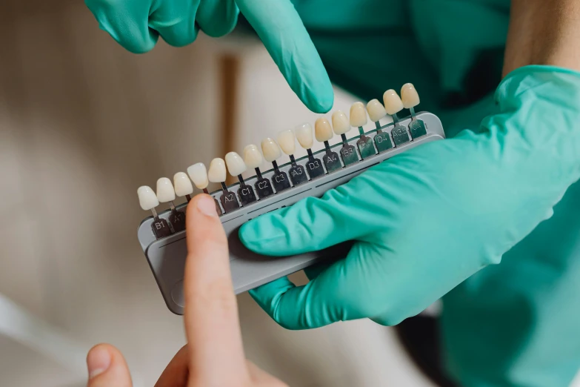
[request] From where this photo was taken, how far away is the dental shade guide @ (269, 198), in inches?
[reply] Looks like 13.2 in.
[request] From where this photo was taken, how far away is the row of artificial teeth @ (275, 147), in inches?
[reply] Looks like 13.3 in.
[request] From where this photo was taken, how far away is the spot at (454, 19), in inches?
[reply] Looks like 16.4 in.
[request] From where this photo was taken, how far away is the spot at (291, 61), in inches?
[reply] Looks like 13.9 in.
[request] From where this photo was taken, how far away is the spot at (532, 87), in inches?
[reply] Looks like 13.3 in.
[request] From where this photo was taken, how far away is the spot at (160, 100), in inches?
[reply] Looks like 18.0 in.
